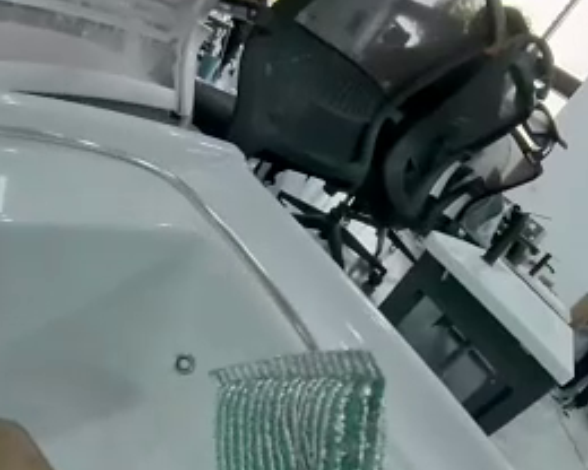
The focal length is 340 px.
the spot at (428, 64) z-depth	82 centimeters
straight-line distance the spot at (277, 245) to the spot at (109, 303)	11 centimeters
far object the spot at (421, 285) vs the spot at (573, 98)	The spot at (573, 98)
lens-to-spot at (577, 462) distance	181 centimeters
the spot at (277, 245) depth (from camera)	24 centimeters
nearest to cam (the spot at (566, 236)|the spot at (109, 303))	The spot at (109, 303)
